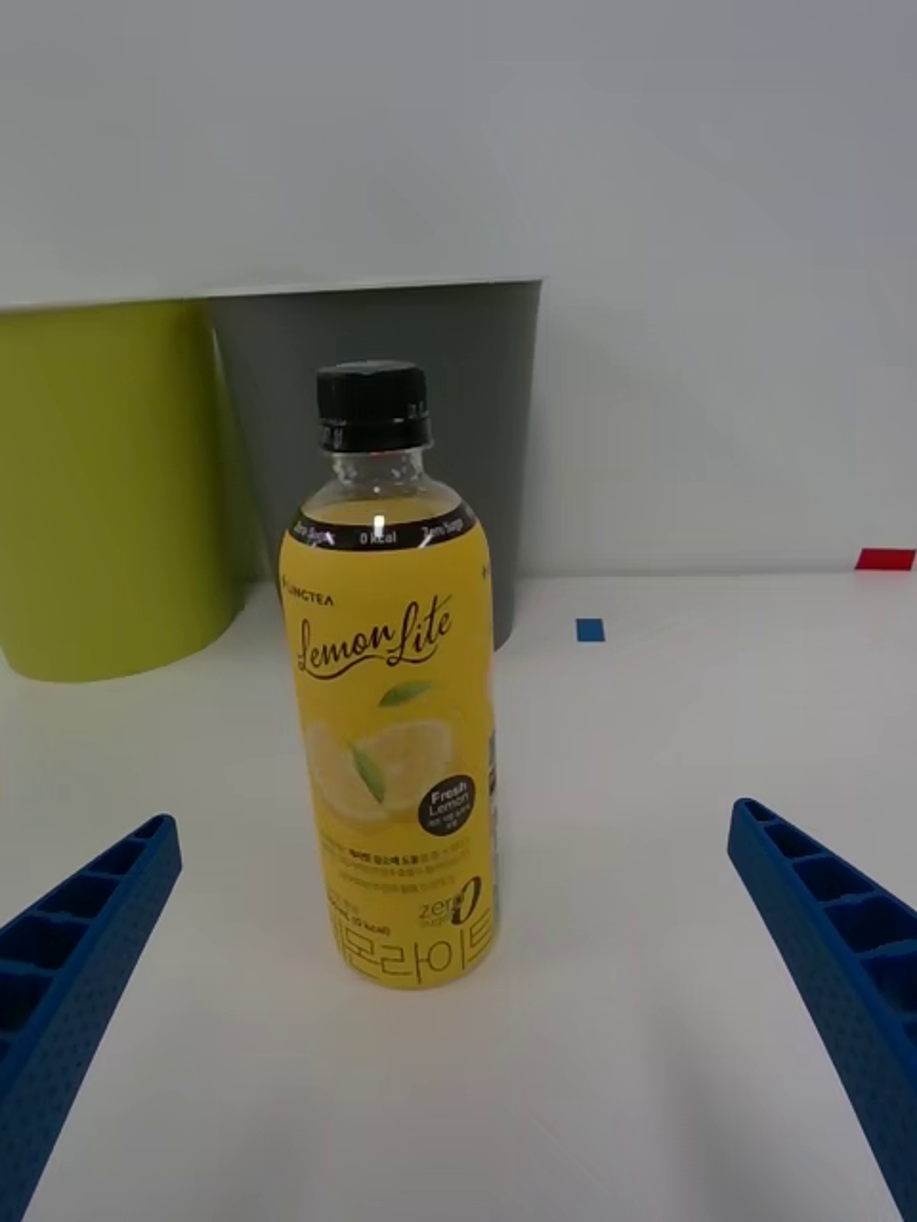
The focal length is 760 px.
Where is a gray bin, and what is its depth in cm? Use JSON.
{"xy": [482, 421], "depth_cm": 41.2}
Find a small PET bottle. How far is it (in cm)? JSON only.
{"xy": [392, 688], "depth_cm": 20.7}
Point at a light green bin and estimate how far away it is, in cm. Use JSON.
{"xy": [104, 489], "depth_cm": 43.4}
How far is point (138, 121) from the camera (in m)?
0.501
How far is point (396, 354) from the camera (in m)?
0.372
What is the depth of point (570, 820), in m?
0.339
